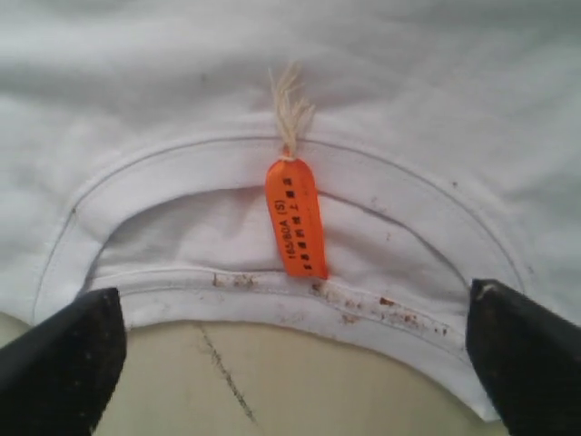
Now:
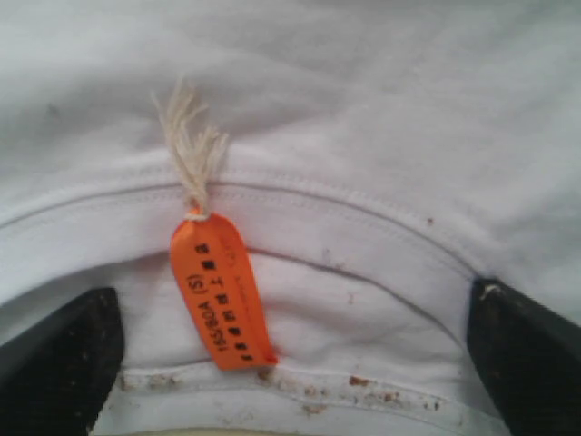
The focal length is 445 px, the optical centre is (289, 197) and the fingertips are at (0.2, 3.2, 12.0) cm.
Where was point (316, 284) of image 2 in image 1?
[364, 223]
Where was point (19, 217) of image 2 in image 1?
[166, 149]
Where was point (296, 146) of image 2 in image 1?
[362, 119]
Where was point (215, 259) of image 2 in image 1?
[295, 190]
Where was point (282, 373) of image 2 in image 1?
[331, 287]
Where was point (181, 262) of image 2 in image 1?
[272, 189]
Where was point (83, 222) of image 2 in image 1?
[207, 157]
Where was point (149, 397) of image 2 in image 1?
[232, 293]
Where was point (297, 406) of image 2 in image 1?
[338, 314]
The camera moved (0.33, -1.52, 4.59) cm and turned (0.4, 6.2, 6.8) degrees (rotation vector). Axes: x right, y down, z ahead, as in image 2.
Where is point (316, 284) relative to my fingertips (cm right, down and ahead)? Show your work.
Same point in image 1: (364, 223)
Lens distortion: small
With the camera's turn undone = (364, 223) rotated by (-0.4, -6.2, -6.8) degrees = (318, 220)
Disparity in y = 220 − 284 = -64 px
Pixels from centre = 220 − 197 = 23 px
Depth = (focal length × move down − pixels from centre × move ahead) / disparity = (445 × (-1.52) − 23 × 4.59) / (-64) = (-676.4 − 105.57) / (-64) = -781.97 / (-64) = 12.2 cm
Right of the camera = (x − centre x) × depth / focal length = (316 − 289) × 12.2 / 445 = 0.7 cm
Down from the camera = (y − centre y) × depth / focal length = (284 − 197) × 12.2 / 445 = 2.4 cm
From the fingertips = (right, down, depth) − fingertips = (0.7, 2.4, 12.2) − (0.2, 3.2, 12.0) = (0.5, -0.8, 0.2) cm
Is that point where the fingertips would close? maybe
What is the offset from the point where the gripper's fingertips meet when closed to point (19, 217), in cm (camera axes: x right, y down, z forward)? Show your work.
Same point in image 1: (166, 149)
Lens distortion: small
With the camera's turn undone = (166, 149) rotated by (-0.4, -6.2, -6.8) degrees = (108, 169)
Disparity in x = 108 − 19 = 89 px
Pixels from centre = 108 − 289 = -181 px
Depth = (focal length × move right − pixels from centre × move ahead) / disparity = (445 × 0.33 − (-181) × 4.59) / 89 = (146.85 − (-830.79)) / 89 = 977.64 / 89 = 11.0 cm
Right of the camera = (x − centre x) × depth / focal length = (19 − 289) × 11.0 / 445 = -6.7 cm
Down from the camera = (y − centre y) × depth / focal length = (217 − 197) × 11.0 / 445 = 0.5 cm
From the fingertips = (right, down, depth) − fingertips = (-6.7, 0.5, 11.0) − (0.2, 3.2, 12.0) = (-6.9, -2.7, -1.0) cm
Is that point where the fingertips would close? no
